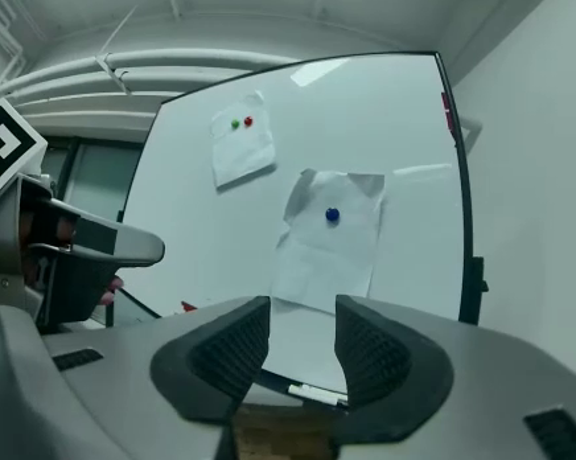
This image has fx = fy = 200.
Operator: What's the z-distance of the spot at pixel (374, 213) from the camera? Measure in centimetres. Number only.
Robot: 39
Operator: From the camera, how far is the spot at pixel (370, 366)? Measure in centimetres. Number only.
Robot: 8
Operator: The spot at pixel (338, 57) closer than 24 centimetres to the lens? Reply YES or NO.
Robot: NO
